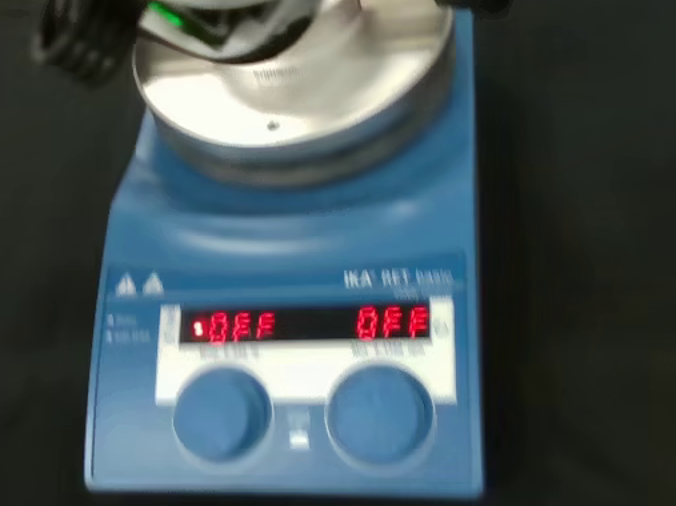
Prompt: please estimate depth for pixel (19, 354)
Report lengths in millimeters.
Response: 396 mm

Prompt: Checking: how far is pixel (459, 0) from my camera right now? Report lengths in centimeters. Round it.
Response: 32 cm

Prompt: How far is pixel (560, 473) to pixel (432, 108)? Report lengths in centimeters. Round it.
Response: 16 cm

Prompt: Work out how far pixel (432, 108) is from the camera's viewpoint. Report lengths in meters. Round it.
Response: 0.34 m

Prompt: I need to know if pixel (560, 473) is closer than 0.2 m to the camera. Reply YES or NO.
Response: NO

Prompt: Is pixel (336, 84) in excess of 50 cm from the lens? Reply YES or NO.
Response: NO

